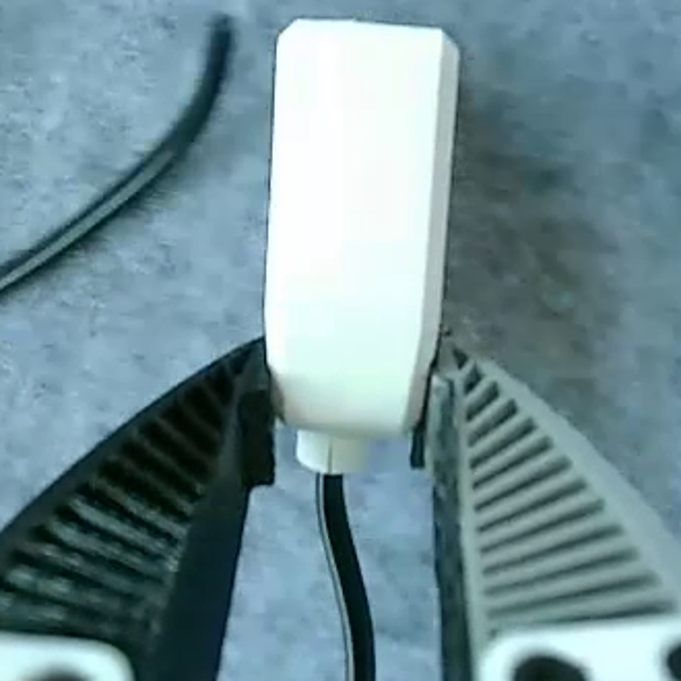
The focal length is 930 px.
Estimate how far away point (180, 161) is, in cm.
15.1
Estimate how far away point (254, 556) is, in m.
0.16
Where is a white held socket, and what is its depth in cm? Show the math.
Pixel: (364, 188)
Opposite edges: (344, 448), (369, 24)
Apparent size = √((369 - 344)² + (448 - 24)²) = 425 px
Real size ≈ 5.4 cm
Distance = focal length · real size / apparent size = 930 · 5.4 / 425 = 11.8 cm
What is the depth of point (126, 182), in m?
0.15
